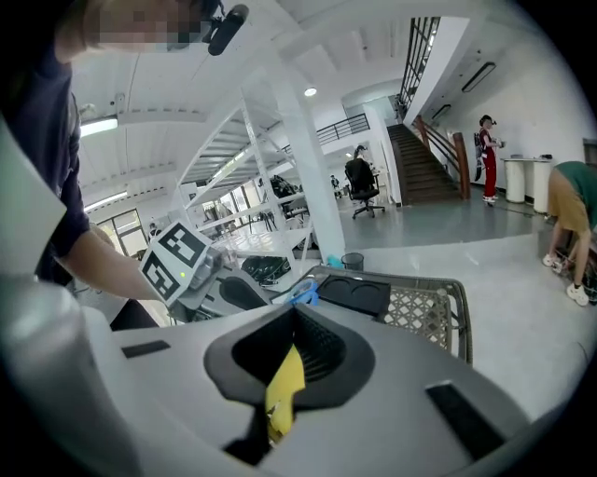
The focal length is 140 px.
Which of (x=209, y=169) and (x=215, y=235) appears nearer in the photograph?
(x=209, y=169)

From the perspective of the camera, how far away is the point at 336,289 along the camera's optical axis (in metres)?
0.402

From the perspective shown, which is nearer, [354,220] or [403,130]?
[354,220]

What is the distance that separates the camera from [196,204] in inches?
78.83

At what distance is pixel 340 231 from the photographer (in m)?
1.534

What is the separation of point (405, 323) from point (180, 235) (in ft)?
1.721

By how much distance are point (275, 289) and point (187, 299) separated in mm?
1378

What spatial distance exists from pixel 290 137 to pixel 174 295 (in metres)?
1.496

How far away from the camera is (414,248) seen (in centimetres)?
114.0

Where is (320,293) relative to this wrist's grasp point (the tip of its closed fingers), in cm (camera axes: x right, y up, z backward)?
(7.7, -12.2, -30.3)

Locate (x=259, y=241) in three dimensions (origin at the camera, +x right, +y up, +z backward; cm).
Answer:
(-45.2, -7.3, -165.7)

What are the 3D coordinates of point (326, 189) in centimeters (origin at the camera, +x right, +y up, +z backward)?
(28.4, 44.6, -131.1)

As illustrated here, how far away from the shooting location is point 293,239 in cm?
140.5

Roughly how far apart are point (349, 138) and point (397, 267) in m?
6.338

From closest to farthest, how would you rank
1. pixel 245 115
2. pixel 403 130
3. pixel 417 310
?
pixel 417 310
pixel 245 115
pixel 403 130

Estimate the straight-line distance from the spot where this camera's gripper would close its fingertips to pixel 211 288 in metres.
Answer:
0.136

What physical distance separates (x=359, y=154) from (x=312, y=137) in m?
2.691

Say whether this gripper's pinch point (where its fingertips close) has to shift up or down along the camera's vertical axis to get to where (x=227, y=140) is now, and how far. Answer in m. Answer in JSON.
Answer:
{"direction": "up", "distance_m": 1.105}

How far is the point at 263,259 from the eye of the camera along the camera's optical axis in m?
1.737

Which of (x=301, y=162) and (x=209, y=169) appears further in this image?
(x=209, y=169)

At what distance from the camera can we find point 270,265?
1.643 m

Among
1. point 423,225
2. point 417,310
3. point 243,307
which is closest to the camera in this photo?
point 243,307

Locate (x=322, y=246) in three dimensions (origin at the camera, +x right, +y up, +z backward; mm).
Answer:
(270, -117, -1521)

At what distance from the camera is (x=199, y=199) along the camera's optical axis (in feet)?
5.802

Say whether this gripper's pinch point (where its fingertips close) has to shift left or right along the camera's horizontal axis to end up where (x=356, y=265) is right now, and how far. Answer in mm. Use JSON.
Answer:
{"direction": "right", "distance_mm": 593}

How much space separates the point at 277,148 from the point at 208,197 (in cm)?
146.6

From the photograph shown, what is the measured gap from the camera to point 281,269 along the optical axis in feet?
5.356
